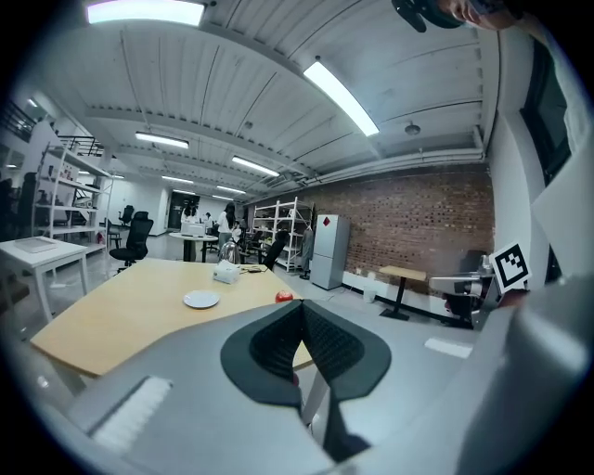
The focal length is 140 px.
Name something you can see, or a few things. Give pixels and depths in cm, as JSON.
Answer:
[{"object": "apple", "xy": [284, 296], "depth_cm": 54.9}, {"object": "plate", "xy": [201, 298], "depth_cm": 49.8}]

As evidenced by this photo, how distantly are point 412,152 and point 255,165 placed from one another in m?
3.329

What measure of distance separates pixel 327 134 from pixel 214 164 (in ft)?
11.528

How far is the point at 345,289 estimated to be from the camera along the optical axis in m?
2.750

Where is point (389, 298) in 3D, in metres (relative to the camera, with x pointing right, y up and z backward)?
(1.642, -1.190, -2.167)

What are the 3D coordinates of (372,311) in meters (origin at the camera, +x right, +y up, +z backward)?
(1.172, -1.252, -1.924)

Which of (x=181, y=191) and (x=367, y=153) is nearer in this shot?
(x=367, y=153)

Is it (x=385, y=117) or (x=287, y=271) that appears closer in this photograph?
(x=385, y=117)

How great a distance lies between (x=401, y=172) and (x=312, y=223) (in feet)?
8.098

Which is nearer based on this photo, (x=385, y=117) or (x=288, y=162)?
(x=385, y=117)

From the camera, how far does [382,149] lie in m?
2.234

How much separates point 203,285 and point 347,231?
2.768 metres

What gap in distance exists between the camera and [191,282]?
2.027 ft

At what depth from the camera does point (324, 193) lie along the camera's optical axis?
3684 millimetres

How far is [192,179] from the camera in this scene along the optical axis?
14.360 ft

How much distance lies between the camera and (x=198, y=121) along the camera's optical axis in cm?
179.6

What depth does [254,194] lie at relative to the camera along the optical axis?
5.375 m

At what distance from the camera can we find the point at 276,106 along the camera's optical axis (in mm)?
1621
